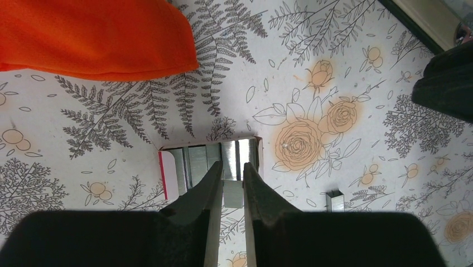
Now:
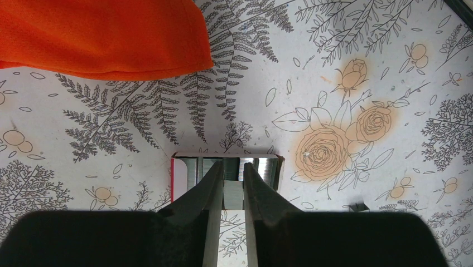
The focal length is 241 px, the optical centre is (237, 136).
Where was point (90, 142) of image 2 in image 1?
[86, 139]
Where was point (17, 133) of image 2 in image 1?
[15, 132]
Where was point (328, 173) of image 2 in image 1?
[305, 163]
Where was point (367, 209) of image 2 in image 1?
[342, 195]
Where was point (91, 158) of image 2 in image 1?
[86, 154]
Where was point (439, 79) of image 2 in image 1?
[393, 76]
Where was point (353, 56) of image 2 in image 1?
[320, 57]
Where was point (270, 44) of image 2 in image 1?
[248, 48]
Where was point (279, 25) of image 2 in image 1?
[255, 31]
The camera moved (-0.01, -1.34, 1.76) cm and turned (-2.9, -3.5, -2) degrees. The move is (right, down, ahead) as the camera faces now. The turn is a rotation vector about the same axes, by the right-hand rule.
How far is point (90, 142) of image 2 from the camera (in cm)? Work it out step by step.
In image 1: (86, 139)
Lens distortion: small
With the camera's turn undone = (86, 139) rotated by (2.9, 3.5, 2) degrees = (106, 122)
Disparity in y = 122 − 142 = -20 px
Pixels from centre = 122 − 136 = -14 px
Depth = (focal length × move down − pixels from centre × move ahead) ÷ disparity = (241 × (-1.34) − (-14) × 1.76) ÷ (-20) = (-322.94 − (-24.64)) ÷ (-20) = -298.3 ÷ (-20) = 14.9 cm
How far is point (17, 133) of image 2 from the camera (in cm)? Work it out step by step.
In image 1: (15, 132)
Lens distortion: small
With the camera's turn undone = (15, 132) rotated by (2.9, 3.5, 2) degrees = (41, 113)
Disparity in x = 41 − 17 = 24 px
Pixels from centre = 41 − 237 = -196 px
Depth = (focal length × move right − pixels from centre × move ahead) ÷ disparity = (241 × (-0.01) − (-196) × 1.76) ÷ 24 = (-2.41 − (-344.96)) ÷ 24 = 342.55 ÷ 24 = 14.3 cm
